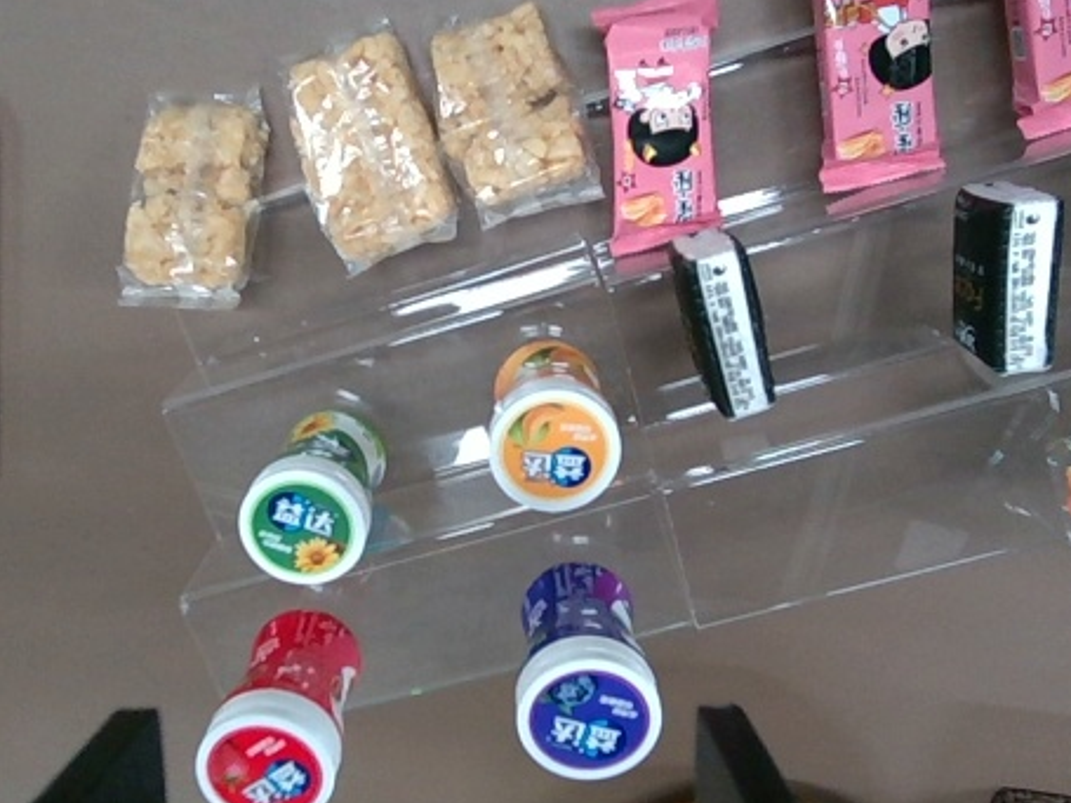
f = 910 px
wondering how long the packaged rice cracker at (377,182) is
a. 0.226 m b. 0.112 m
b
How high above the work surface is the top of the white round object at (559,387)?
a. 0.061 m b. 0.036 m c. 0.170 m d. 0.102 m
c
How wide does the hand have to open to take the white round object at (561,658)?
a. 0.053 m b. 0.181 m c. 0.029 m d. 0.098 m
a
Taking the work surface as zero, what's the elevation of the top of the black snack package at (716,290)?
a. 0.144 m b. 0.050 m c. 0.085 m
a
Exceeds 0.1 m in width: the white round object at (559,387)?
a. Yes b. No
b
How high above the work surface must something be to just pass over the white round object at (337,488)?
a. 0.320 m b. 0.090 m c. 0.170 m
c
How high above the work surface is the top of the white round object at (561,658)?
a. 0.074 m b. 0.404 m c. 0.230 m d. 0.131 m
c
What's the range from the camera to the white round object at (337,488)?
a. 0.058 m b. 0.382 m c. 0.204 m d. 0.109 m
b
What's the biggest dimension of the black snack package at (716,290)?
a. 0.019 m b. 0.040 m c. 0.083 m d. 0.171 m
c
